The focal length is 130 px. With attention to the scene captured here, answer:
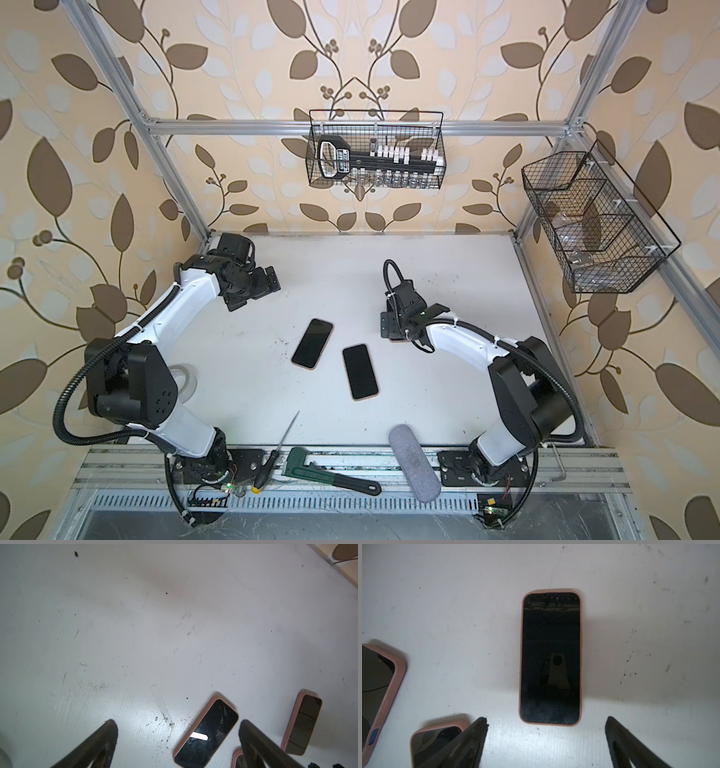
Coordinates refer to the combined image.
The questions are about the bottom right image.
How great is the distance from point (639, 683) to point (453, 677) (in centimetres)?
23.5

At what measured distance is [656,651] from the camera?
0.150 m

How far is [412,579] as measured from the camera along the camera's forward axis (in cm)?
18.3

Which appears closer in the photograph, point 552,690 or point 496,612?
point 552,690

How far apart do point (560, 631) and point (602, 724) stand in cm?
11.4

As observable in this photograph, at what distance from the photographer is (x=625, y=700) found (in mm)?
149

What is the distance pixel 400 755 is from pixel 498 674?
0.162 metres

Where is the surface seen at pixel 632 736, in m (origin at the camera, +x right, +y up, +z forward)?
(0.051, -0.046, 0.074)

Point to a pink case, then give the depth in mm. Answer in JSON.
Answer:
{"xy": [550, 723], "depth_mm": 146}

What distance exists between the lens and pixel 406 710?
0.168 m

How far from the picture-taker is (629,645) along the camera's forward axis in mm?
153

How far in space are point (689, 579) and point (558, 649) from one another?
0.594ft

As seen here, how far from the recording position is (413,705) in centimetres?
16.8

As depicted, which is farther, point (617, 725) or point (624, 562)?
point (624, 562)

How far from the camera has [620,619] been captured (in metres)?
0.157

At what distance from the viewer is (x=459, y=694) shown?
164 mm

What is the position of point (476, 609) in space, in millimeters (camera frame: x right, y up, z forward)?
(-94, 56, 171)

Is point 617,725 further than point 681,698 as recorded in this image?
No
